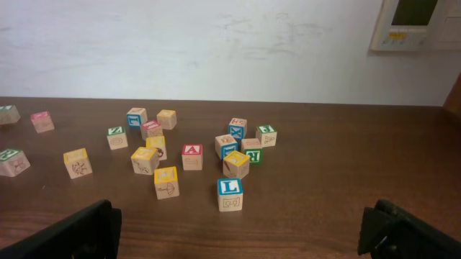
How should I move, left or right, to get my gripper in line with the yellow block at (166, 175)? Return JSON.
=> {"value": "left"}
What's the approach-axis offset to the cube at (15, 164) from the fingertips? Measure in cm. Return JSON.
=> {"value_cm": 23}
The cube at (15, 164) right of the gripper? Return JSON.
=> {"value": false}
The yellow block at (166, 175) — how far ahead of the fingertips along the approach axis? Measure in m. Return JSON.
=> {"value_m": 0.19}
